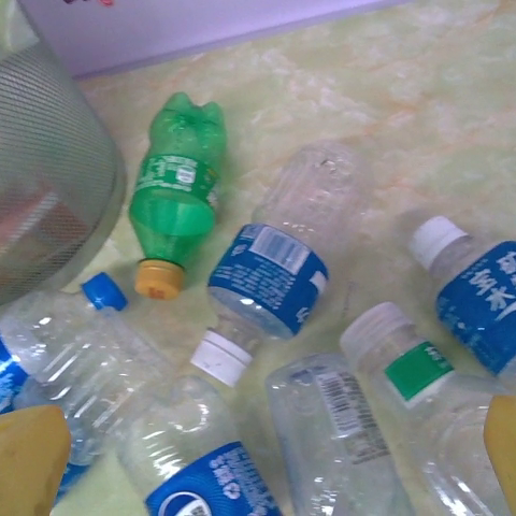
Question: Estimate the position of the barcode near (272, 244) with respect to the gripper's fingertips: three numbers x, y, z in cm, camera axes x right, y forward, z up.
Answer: (0.1, 14.4, 4.4)

